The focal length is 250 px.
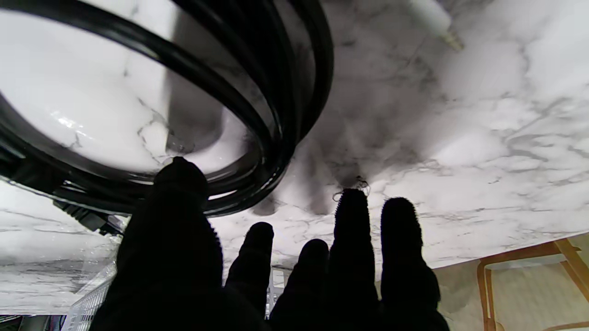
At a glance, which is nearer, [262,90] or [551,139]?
[262,90]

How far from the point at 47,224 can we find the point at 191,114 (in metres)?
0.170

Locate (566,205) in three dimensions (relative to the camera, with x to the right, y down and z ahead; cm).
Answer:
(22.7, 2.4, 20.1)

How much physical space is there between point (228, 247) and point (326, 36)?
0.219 metres

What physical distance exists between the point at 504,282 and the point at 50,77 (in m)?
0.684

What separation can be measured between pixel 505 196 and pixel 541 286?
16.96 inches

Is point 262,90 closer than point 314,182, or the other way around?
point 262,90

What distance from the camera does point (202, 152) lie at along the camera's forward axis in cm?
11.9

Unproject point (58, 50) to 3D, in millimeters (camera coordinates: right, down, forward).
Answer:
(-69, -37, 74)

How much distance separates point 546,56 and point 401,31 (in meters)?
0.055

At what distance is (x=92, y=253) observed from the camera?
0.801ft

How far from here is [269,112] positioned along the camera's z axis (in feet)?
0.323

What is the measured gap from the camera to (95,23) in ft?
0.199

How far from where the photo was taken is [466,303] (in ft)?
1.706

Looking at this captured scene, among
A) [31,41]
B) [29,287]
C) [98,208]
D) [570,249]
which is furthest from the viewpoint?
[570,249]

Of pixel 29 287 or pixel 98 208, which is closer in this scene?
pixel 98 208

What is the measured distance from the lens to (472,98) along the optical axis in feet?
0.322

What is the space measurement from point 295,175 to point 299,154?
0.019m

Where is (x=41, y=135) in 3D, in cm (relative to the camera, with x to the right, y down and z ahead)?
(-10.3, -1.7, 10.3)

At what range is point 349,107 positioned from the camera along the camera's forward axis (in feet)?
0.327

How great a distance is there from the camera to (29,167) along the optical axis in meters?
0.100

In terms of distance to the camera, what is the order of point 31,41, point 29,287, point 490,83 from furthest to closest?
1. point 29,287
2. point 490,83
3. point 31,41

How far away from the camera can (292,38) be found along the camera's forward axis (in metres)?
0.075
